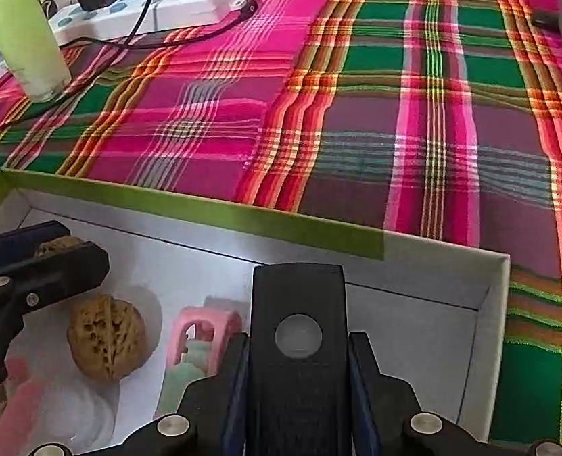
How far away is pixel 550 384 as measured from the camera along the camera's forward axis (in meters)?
0.11

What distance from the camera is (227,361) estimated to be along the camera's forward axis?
0.10 m

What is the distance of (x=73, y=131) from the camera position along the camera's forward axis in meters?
0.26

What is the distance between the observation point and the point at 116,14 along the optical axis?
33.1 centimetres

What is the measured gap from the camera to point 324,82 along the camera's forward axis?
0.750 ft

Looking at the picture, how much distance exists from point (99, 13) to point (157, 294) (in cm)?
33.2

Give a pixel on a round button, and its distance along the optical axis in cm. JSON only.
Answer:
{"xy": [299, 337], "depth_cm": 10.9}

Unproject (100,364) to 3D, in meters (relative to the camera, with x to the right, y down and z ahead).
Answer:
(-0.061, 0.045, 0.126)

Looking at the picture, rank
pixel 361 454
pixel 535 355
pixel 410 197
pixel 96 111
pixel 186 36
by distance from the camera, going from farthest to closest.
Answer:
pixel 186 36
pixel 96 111
pixel 410 197
pixel 535 355
pixel 361 454

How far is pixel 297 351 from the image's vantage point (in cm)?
10.7

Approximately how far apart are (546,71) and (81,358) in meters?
0.29

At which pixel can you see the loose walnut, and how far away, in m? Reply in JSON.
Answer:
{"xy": [107, 338], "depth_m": 0.128}

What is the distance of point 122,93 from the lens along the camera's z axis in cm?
26.8

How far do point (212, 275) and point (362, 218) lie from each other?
64 millimetres

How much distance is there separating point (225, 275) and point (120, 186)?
5.4 cm

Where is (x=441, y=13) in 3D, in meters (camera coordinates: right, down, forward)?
(0.120, -0.164, 0.269)

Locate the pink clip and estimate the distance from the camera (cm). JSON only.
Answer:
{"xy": [198, 335], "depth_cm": 12.7}

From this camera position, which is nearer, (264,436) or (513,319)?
(264,436)

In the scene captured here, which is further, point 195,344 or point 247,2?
point 247,2

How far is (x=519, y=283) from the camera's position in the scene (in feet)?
0.44
